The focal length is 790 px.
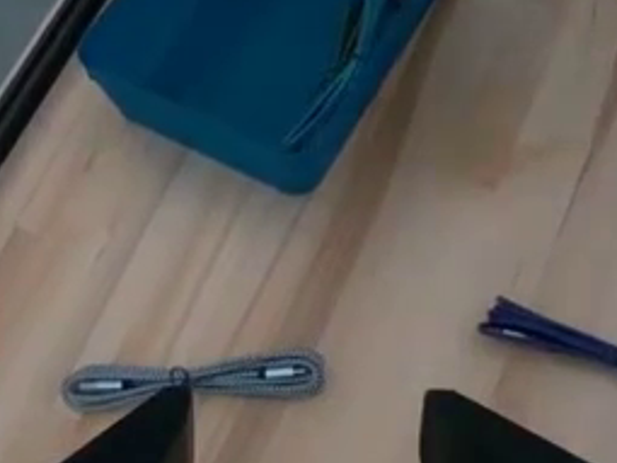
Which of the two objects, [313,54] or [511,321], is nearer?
[511,321]

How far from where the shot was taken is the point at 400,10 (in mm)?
553

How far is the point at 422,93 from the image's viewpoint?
1.886 feet

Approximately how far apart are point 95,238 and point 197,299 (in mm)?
90

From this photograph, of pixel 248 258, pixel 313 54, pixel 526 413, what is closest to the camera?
pixel 526 413

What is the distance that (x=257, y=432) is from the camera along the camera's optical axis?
18.77 inches

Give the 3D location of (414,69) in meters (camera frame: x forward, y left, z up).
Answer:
(0.585, -0.075, 0.116)

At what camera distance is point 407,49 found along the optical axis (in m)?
0.593

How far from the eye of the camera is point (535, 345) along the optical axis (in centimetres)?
48.4

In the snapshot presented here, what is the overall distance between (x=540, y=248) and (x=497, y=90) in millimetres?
123

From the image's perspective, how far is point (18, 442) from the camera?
48.5cm

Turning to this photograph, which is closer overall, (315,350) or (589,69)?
(315,350)

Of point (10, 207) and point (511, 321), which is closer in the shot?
point (511, 321)

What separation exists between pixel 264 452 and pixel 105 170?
23.8 centimetres

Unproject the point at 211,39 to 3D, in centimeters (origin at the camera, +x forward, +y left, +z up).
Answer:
(61.7, 7.7, 14.7)

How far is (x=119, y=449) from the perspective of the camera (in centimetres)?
8.0

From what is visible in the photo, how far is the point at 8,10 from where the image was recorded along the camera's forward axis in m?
1.845

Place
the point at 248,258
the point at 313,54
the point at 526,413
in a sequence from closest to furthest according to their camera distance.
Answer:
the point at 526,413, the point at 248,258, the point at 313,54

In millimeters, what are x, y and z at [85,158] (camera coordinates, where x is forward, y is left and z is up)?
(575, 166, 53)

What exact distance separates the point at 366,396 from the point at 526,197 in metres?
0.171

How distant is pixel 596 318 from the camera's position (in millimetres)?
492

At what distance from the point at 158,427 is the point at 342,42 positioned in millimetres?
544

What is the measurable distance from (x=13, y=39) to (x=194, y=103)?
139.7cm
